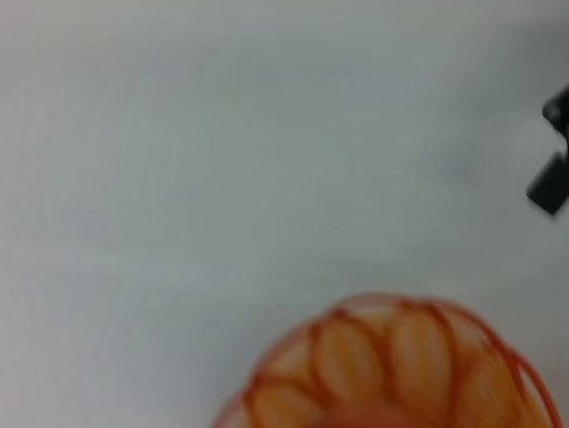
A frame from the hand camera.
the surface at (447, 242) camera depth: 33.4 cm.
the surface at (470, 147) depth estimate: 35.0 cm.
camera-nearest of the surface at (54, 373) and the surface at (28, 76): The surface at (54, 373).
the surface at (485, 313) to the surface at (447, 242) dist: 3.5 cm.
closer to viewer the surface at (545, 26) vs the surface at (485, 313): The surface at (485, 313).
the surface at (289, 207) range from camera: 35.8 cm.
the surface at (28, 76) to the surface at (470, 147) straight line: 24.5 cm.
